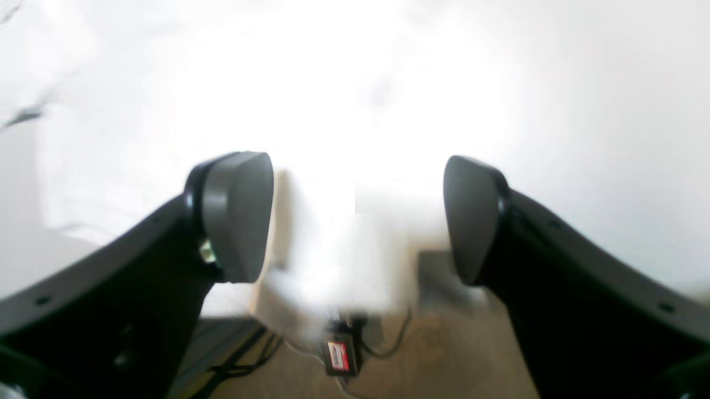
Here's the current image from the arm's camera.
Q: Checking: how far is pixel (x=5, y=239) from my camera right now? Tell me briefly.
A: It's roughly 229 millimetres from the lens.
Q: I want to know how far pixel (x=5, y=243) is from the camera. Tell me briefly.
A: 229 millimetres.
